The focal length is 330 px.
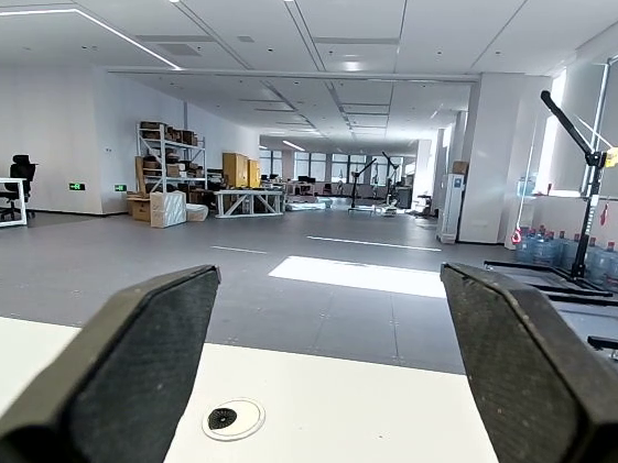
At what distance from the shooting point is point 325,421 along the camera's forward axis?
30.7 cm

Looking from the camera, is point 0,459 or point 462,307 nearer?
point 0,459

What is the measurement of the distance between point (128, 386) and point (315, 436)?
0.277 meters

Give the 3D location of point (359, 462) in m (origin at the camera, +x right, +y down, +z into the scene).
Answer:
(0.042, 0.192, 0.264)

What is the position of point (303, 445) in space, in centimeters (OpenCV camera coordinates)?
(-0.5, 18.6, 27.9)

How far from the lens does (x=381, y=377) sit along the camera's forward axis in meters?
0.376

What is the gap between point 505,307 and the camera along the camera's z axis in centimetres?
6.5

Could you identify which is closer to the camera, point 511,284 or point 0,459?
point 0,459

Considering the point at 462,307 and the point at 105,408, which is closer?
the point at 105,408

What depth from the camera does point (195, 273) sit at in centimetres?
8.7

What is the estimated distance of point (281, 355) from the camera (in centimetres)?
41.6

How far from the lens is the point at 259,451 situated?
0.273 metres

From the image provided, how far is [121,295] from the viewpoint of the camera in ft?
0.228

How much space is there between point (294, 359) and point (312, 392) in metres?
0.067

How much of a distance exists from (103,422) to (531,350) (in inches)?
3.08

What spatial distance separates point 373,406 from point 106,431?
321 mm

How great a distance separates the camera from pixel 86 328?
0.063 m

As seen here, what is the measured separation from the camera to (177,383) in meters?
0.080

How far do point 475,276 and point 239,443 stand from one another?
0.935 feet

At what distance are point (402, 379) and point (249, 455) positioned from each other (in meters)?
0.191

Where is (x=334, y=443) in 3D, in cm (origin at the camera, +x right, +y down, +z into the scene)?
(2.2, 18.7, 28.2)
